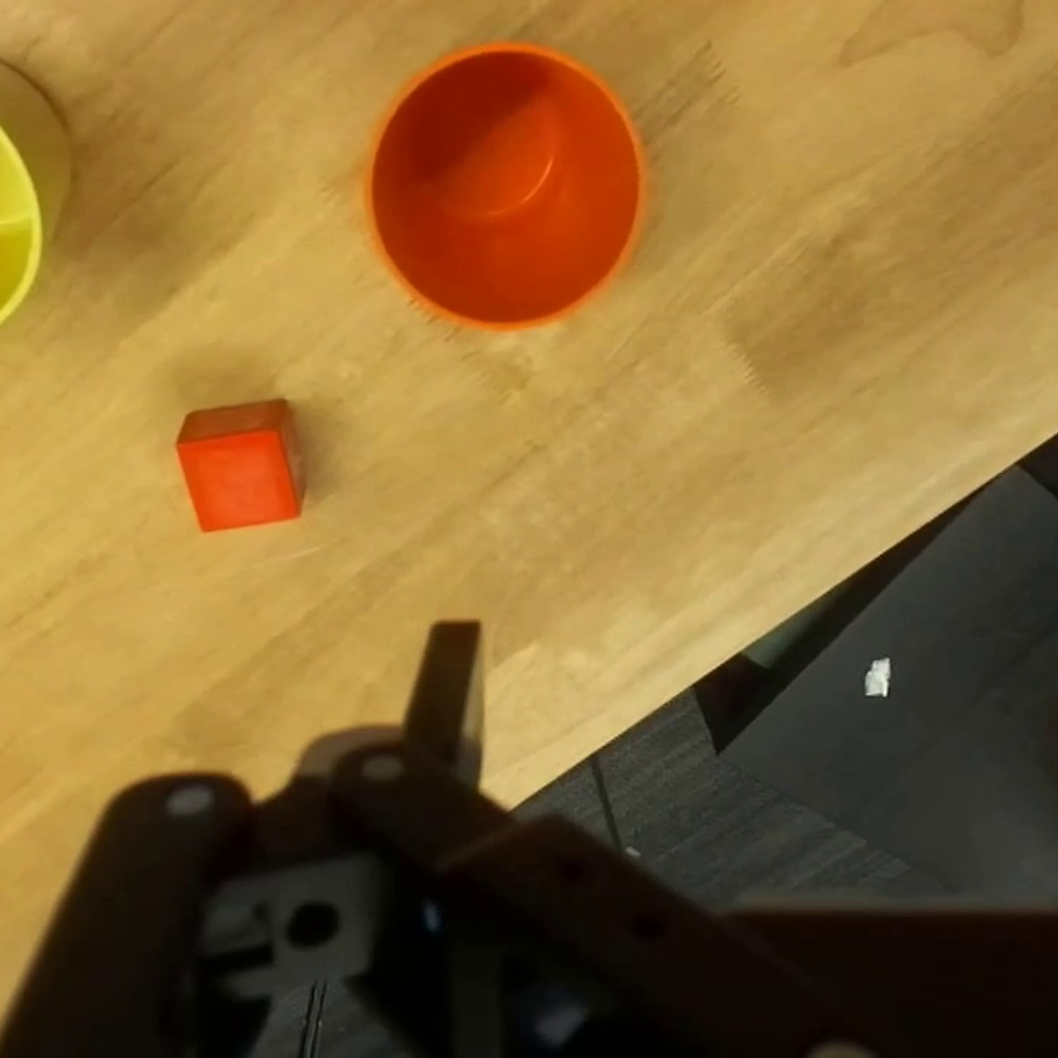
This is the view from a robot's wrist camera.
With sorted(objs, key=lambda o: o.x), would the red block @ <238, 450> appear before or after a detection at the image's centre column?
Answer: before
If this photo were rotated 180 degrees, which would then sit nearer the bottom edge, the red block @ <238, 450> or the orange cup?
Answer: the orange cup
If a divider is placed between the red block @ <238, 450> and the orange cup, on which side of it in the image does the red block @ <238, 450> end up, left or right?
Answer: left
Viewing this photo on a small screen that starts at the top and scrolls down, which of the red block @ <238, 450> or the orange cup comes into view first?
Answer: the orange cup
